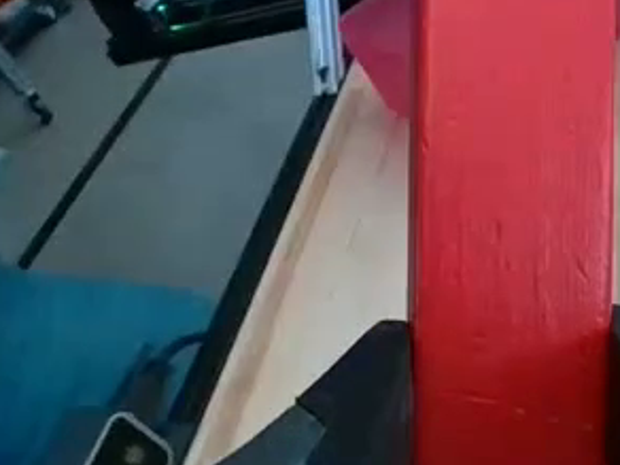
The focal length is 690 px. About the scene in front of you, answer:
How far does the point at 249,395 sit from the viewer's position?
0.357 meters

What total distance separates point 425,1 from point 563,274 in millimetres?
42

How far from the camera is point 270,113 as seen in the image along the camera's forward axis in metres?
2.132

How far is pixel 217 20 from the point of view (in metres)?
0.655

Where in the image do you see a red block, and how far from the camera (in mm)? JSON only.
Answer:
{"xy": [510, 164], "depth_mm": 91}

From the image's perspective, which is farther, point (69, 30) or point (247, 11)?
point (69, 30)

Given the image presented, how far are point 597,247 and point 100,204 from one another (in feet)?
7.033

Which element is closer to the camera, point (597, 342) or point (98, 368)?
point (597, 342)

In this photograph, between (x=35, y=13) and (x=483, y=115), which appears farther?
(x=35, y=13)

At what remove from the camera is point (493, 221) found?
92mm

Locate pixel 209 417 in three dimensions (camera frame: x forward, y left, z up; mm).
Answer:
(359, 49, -93)

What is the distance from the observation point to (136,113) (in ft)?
8.106

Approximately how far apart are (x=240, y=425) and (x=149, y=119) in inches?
84.99

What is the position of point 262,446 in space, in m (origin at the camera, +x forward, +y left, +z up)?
(0.067, 0.004, -0.021)

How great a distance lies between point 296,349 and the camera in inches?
14.41

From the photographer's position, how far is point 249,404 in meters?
0.353

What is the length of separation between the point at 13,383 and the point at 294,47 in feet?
5.983

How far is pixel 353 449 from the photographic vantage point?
66mm
